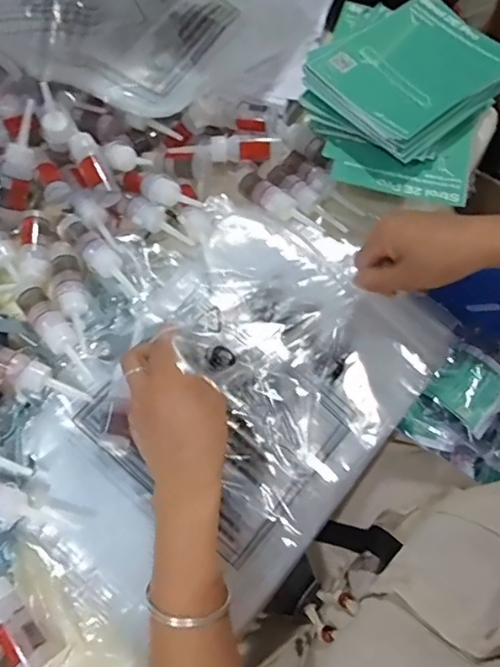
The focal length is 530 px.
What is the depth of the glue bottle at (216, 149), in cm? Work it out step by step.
Opposite edges: (166, 149), (271, 148)
Physical span: about 10.3 cm
Span in pixels = sqrt((271 - 166)^2 + (149 - 148)^2) = 105 px
Depth = focal length * physical span / span in pixels = 530 * 10.3 / 105 = 52.0 cm
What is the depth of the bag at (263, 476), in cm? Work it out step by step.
Opposite edges: (453, 322), (234, 622)
Physical span: about 33.7 cm
Span in pixels = sqrt((453 - 234)^2 + (622 - 322)^2) = 371 px
Depth = focal length * physical span / span in pixels = 530 * 33.7 / 371 = 48.1 cm
